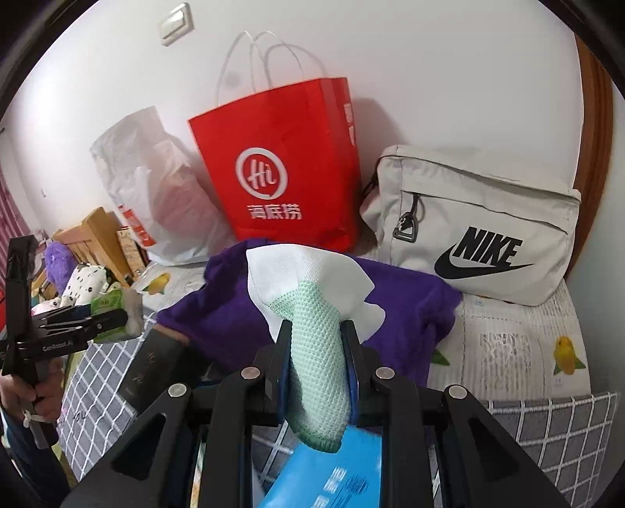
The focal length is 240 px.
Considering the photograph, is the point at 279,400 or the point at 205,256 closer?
the point at 279,400

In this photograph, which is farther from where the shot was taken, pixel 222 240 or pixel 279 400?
pixel 222 240

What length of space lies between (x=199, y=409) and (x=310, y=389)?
40 mm

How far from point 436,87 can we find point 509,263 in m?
0.286

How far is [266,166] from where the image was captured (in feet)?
1.020

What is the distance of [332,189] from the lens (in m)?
0.309

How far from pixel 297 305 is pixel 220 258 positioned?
0.310 meters

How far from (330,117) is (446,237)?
8.01 inches

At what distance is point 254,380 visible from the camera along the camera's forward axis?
0.072 metres

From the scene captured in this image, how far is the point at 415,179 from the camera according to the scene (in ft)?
0.898

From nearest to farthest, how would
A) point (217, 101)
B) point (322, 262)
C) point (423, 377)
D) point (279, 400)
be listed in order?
1. point (279, 400)
2. point (322, 262)
3. point (423, 377)
4. point (217, 101)

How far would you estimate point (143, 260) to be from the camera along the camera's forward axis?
29.18 inches

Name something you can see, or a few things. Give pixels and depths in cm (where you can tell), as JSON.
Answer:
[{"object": "blue box", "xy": [332, 473]}, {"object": "grey Nike bag", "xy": [481, 227], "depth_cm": 24.1}]

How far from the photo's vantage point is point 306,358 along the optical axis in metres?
0.089

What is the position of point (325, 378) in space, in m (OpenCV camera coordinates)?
(0.003, 0.041, 0.081)

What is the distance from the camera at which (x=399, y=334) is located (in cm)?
27.0

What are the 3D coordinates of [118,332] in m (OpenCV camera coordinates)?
(-0.211, 0.070, 0.183)

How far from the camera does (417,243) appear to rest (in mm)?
288
